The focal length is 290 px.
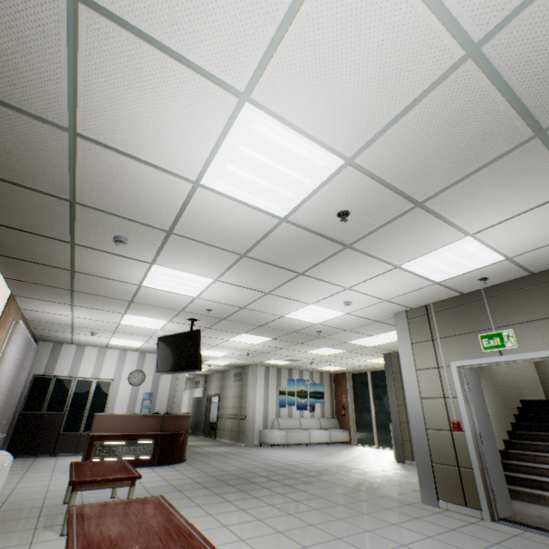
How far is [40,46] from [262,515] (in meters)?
5.41

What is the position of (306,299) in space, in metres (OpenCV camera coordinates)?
(0.61, 0.48, 5.51)

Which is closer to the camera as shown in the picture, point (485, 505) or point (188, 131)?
point (188, 131)

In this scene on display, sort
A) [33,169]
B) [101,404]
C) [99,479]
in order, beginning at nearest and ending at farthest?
[33,169] < [99,479] < [101,404]

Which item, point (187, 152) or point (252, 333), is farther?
point (252, 333)

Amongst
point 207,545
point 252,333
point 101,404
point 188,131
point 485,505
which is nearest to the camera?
point 207,545

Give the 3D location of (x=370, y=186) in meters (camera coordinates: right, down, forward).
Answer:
(0.91, -0.83, 2.75)

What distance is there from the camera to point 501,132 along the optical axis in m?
2.20

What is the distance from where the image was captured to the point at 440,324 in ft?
17.2

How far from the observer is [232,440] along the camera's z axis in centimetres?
1306

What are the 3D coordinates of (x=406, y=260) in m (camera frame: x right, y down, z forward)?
(1.84, -0.19, 4.03)

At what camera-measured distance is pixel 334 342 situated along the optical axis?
881cm

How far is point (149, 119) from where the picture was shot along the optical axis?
2.19 m

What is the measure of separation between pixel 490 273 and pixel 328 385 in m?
12.4

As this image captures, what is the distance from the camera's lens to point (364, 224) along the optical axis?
130 inches

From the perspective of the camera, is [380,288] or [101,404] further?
[101,404]

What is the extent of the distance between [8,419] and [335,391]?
510 inches

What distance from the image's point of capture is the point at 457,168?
2.53 metres

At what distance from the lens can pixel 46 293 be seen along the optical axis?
5.59m

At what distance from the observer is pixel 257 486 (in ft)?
18.4

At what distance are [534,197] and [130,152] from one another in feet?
12.4

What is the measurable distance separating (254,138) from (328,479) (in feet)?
22.9

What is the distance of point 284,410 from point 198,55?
13886mm
